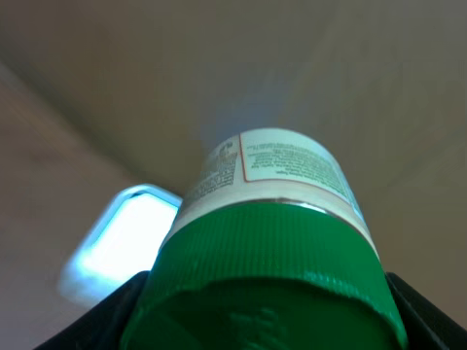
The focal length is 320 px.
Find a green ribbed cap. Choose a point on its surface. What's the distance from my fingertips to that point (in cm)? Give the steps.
Where the fingertips would meet: at (274, 289), depth ≈ 9.5 cm
Green ribbed cap: at (266, 281), depth ≈ 5.9 cm
Ahead = object depth − fingertip depth = 5.9 − 9.5 = -3.6 cm
Right of the fingertips ≈ -0.2 cm
Down from the fingertips ≈ -1.5 cm
Total distance = √(ahead² + right² + down²) = √((-3.6)² + (-0.2)² + (-1.5)²) = 3.9 cm
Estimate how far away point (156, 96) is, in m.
0.39
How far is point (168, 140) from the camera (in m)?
0.42
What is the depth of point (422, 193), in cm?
30.9
